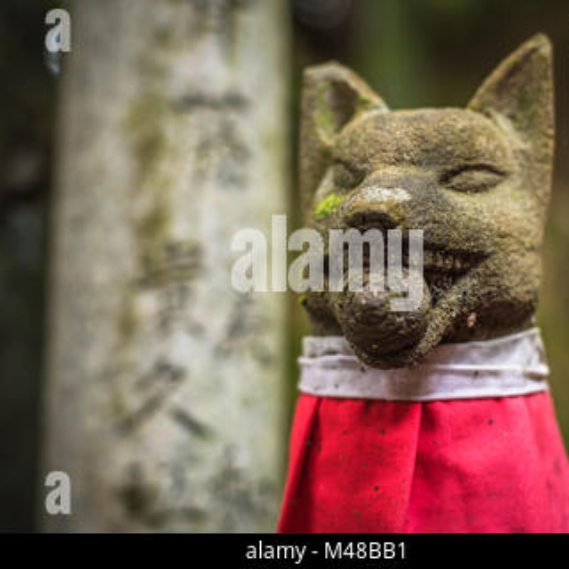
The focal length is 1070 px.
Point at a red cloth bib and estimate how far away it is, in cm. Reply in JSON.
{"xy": [431, 466], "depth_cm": 60.1}
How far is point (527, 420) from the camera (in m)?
0.615
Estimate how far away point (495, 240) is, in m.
0.594
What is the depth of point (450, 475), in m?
0.597
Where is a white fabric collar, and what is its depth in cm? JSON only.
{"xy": [429, 376], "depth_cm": 60.3}
